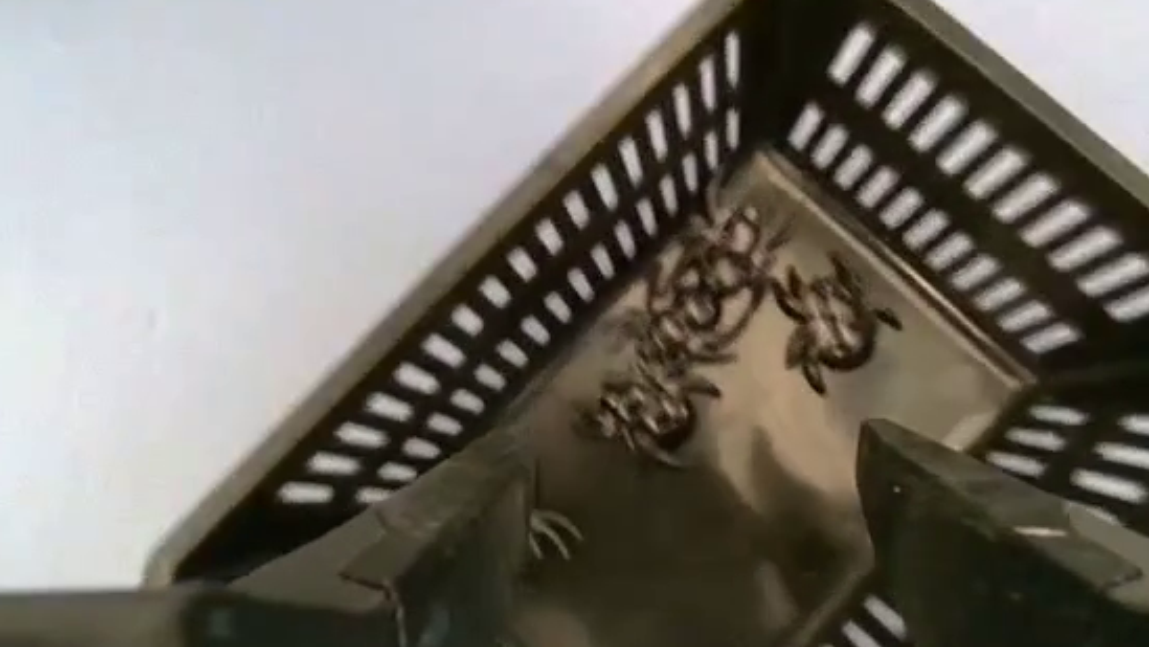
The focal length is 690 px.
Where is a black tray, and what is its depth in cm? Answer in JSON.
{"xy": [1078, 336], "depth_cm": 13.5}
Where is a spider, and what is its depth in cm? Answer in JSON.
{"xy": [831, 342], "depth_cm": 15.6}
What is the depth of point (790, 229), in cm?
15.9
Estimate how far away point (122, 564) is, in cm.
15.8
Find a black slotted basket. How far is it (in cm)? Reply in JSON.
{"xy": [817, 68], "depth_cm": 13.3}
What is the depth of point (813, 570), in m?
0.151
